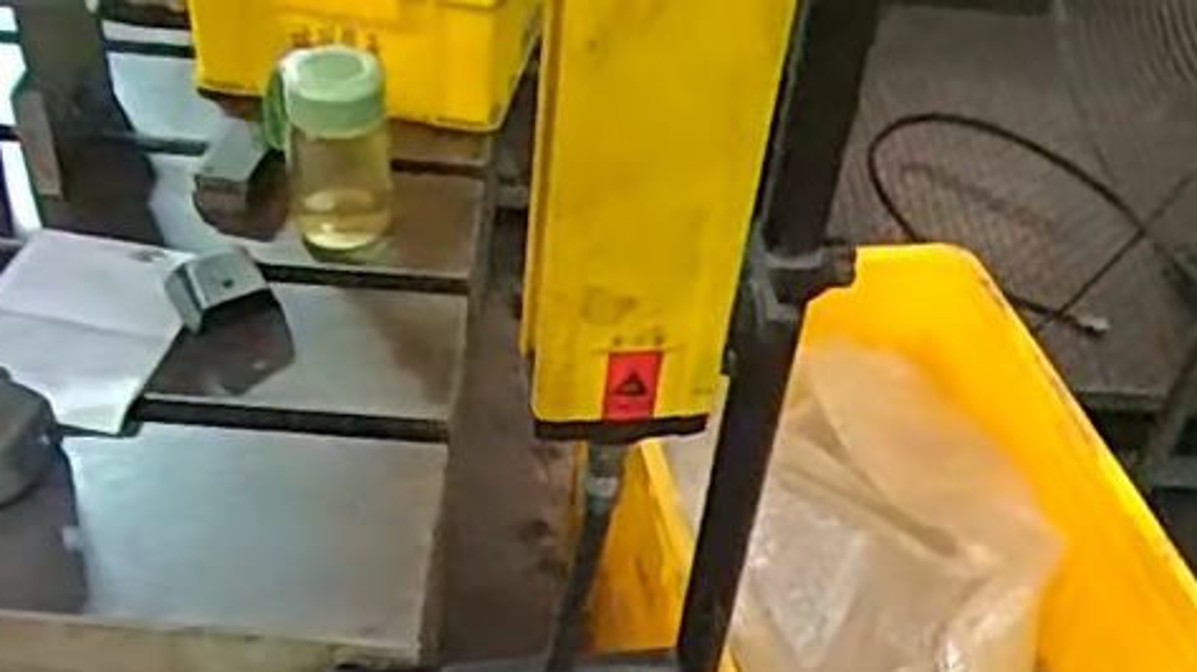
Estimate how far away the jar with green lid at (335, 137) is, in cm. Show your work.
Endpoints: (319, 45), (336, 254)
True span ≈ 14.1 cm
Span in pixels = √((336 − 319)² + (254 − 45)²) = 210 px
Focal length ≈ 1410 px
Distance from the camera = focal length × true span / span in pixels = 1410 × 14.1 / 210 = 94.7 cm
